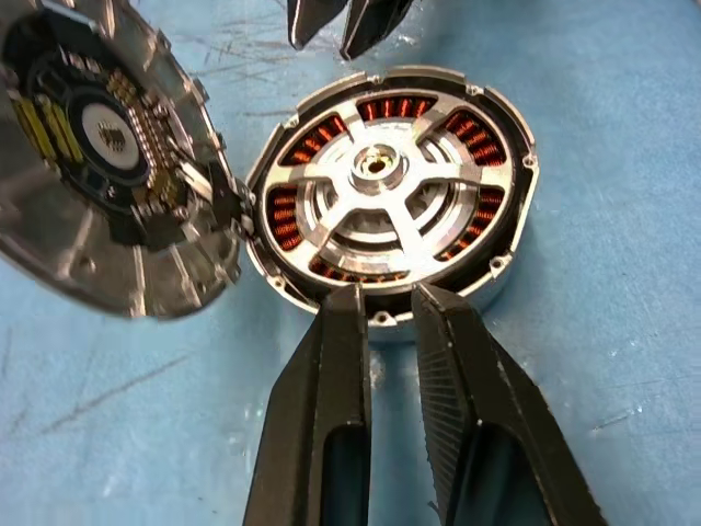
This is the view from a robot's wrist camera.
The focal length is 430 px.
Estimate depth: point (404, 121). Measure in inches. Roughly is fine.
approx. 6 inches
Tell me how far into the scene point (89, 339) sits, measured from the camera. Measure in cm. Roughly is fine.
approx. 18 centimetres
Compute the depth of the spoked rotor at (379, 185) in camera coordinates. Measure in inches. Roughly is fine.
approx. 5 inches
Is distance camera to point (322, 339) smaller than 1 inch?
nope
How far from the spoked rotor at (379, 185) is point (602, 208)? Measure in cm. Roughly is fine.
approx. 8 centimetres
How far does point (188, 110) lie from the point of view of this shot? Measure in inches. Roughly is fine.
approx. 5 inches
